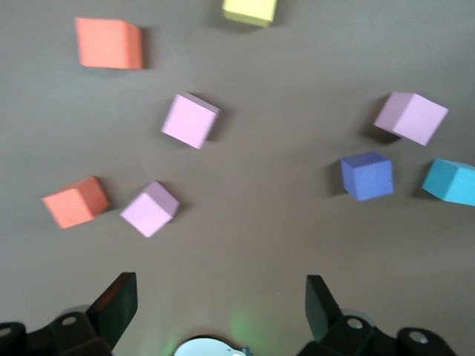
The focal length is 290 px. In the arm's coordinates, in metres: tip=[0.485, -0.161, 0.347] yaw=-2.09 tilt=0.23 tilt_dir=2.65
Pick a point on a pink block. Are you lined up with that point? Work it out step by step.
Pink block: pixel (149, 210)
Where the gripper would land: (232, 153)
Error right in the image ~ -0.136 m
Error up in the image ~ -0.079 m
Image right, in the arm's axes = (cos(yaw), sin(yaw)) = (cos(-2.09), sin(-2.09)) = (-0.496, -0.868)
Image up, in the arm's axes = (-sin(yaw), cos(yaw)) = (0.868, -0.496)
Move = error right * image right + error up * image up = -0.136 * (-0.496, -0.868) + (-0.079) * (0.868, -0.496) = (-0.001, 0.157) m
Goal = tip + move = (0.485, -0.161) + (-0.001, 0.157) = (0.484, -0.004) m
Length of the move = sqrt((-0.001)**2 + 0.157**2) = 0.157 m
Lined up (within 0.02 m)? 0.157 >= 0.02, so no
